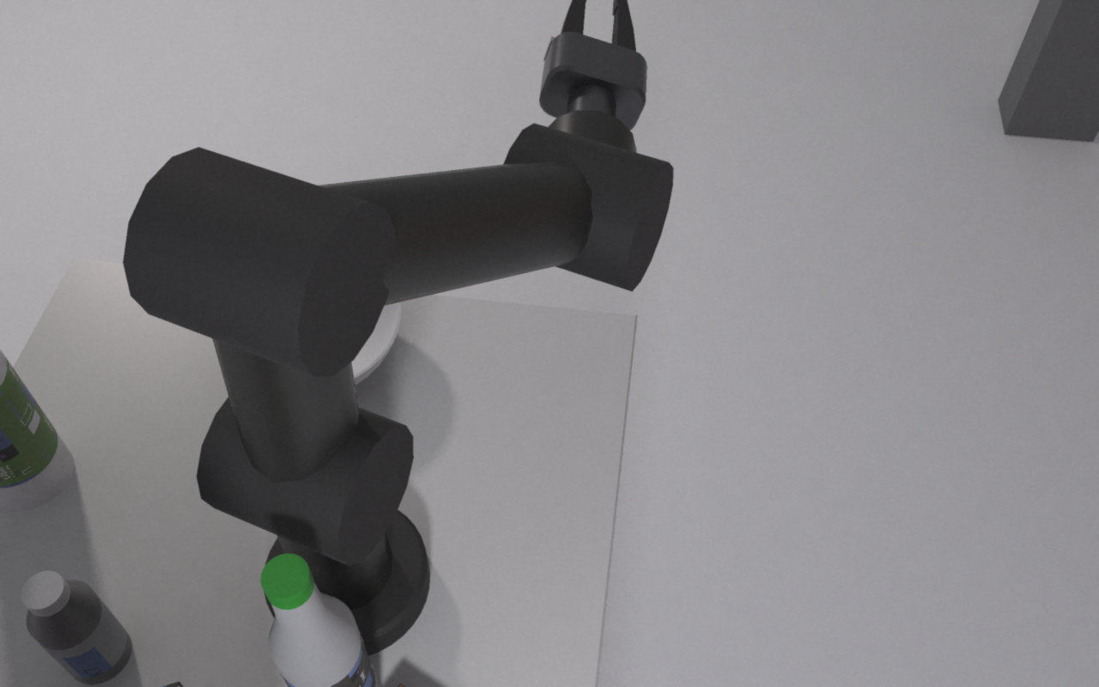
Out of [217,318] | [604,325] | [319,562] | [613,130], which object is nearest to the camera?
[217,318]

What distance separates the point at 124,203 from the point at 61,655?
1.502 m

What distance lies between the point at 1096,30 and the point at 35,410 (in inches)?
77.39

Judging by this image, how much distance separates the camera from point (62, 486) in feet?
3.119

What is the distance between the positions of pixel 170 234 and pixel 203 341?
1.715 ft

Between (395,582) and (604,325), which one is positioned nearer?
(395,582)

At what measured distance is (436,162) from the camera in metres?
2.189

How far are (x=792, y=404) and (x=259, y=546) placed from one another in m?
1.120

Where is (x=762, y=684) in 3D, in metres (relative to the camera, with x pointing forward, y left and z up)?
(1.514, -0.307, -0.491)

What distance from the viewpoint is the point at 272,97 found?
2.320 metres

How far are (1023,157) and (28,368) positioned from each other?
193.4 centimetres

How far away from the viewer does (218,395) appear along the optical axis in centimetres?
101.7

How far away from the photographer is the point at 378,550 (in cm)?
81.6

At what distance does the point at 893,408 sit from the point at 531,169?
4.085ft

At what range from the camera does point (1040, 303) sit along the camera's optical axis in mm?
1948

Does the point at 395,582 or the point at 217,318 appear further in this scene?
the point at 395,582

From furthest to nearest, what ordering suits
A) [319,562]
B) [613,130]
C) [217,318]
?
[613,130] → [319,562] → [217,318]

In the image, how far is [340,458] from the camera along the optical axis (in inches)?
27.11

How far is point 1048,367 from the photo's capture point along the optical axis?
1858 mm

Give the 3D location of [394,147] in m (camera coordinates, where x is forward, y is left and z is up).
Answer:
(2.219, 0.327, 0.413)

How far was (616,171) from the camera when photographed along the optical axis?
77.0 centimetres

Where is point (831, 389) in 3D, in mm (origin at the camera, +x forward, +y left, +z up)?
(1831, -491, -80)
